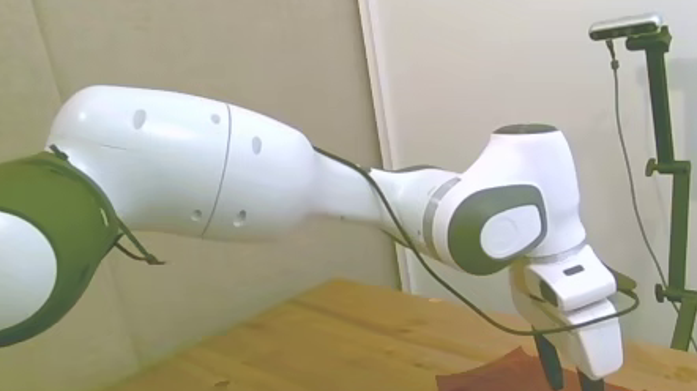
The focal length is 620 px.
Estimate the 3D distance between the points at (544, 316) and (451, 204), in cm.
20.9
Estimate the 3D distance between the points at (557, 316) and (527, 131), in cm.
20.9
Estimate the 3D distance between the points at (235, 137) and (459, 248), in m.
0.227
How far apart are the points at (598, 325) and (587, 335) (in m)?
0.015
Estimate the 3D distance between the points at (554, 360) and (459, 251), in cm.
27.5
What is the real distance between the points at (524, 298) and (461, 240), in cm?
22.0
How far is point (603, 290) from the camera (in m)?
0.610
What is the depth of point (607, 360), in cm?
61.5
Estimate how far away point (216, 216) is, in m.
0.460
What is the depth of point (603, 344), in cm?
61.1
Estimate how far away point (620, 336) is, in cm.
61.6
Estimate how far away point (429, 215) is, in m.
0.607
